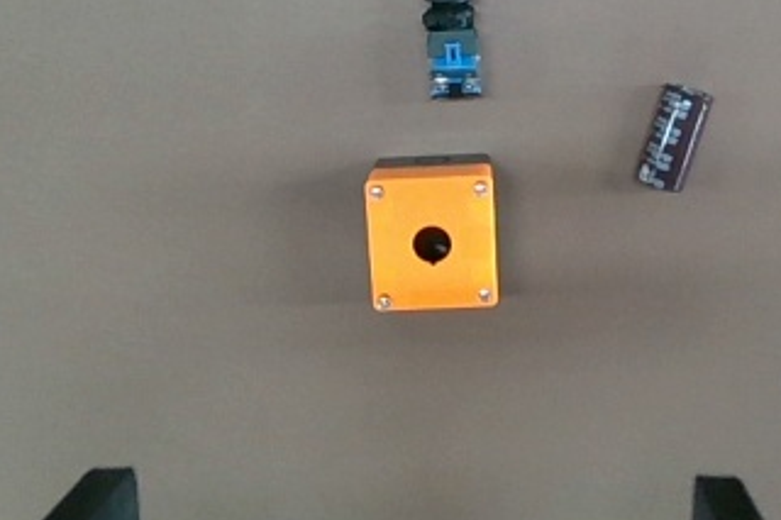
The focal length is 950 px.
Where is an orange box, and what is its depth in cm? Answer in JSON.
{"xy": [428, 201], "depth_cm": 52.9}
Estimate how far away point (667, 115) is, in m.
0.565
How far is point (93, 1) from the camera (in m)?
0.562
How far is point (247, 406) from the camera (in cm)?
62.2
